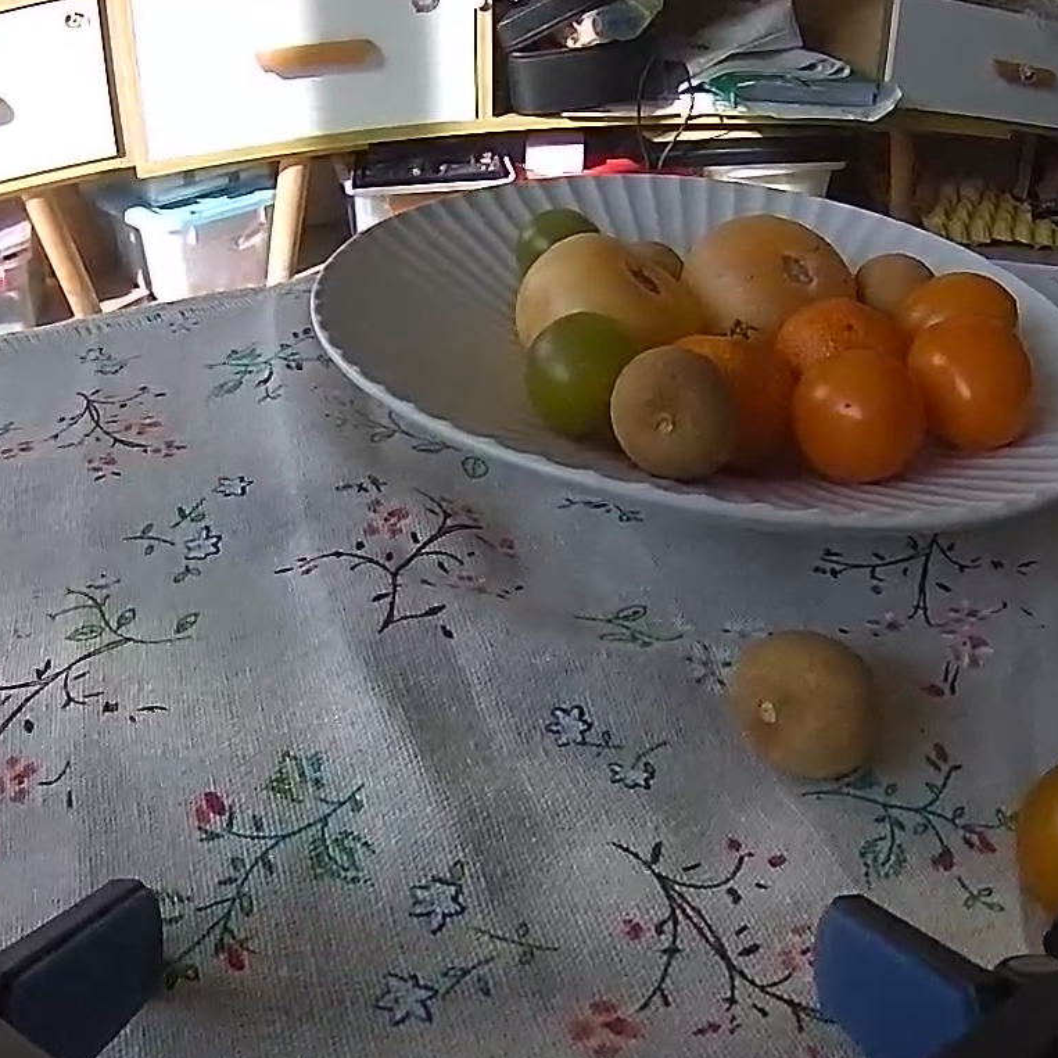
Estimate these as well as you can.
To wedge a folded napkin into the gap between the brown fruit seen at (799, 689) and the green fruit seen at (584, 351), which side of the green fruit seen at (584, 351) should it go against, from the camera's view: right or left? -> right
After rotating the image 360 degrees, is the green fruit seen at (584, 351) on the left or right of the brown fruit seen at (799, 689)? -> left
